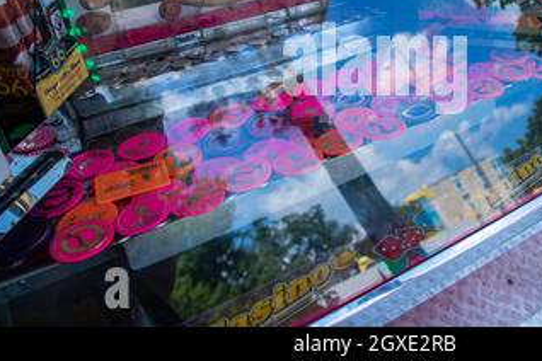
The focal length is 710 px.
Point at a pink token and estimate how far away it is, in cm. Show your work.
Position in the image: (80, 240)
Edge pixels: (50, 252), (113, 229)
Apparent size = sqrt((113 - 50)^2 + (252 - 229)^2) = 67 px
Actual size: about 4.4 cm
Distance from the camera = focal length * actual size / apparent size = 710 * 4.4 / 67 = 46.6 cm
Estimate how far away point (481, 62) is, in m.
0.641
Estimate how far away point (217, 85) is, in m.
0.600
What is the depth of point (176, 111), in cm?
57.1
